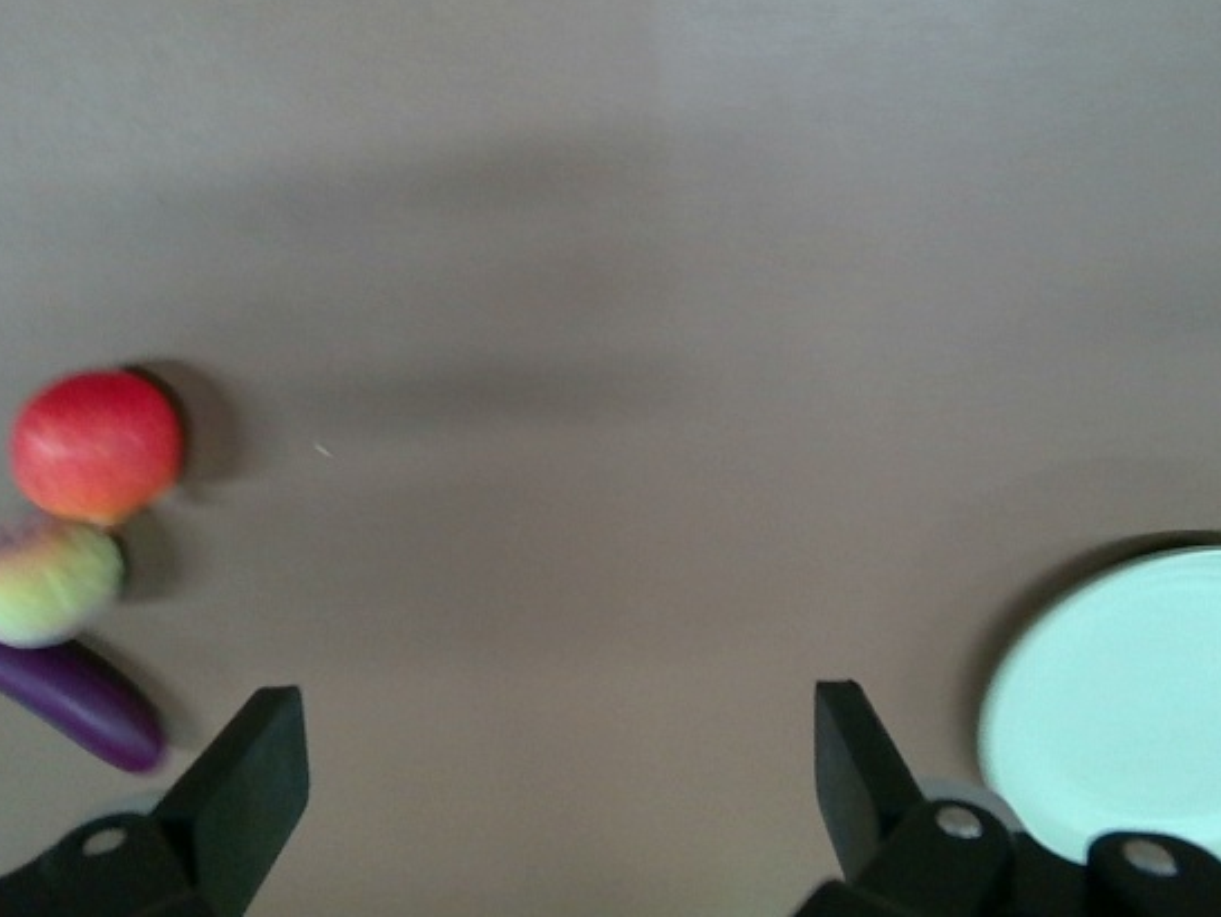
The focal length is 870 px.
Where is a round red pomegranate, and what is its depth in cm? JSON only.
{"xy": [99, 446], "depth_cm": 42.6}
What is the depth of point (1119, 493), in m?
0.450
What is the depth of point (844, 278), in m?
0.425
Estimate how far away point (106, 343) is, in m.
0.471
